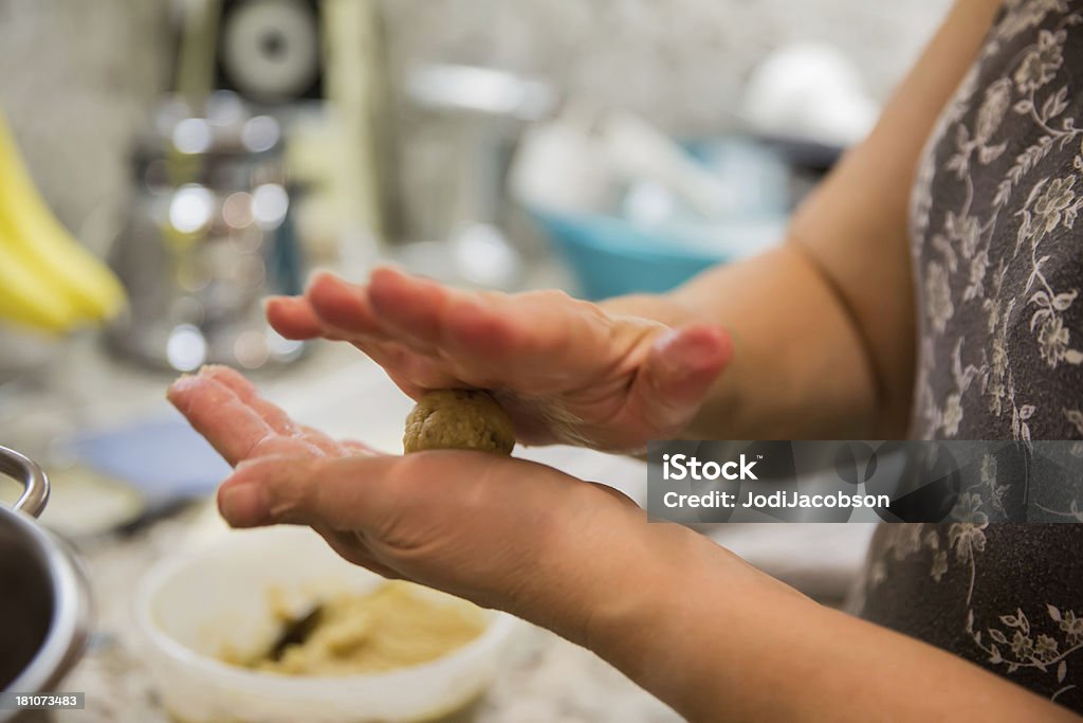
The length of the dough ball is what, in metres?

I make the dough ball about 0.035 m.

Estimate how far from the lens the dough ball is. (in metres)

The depth is 0.484 m.

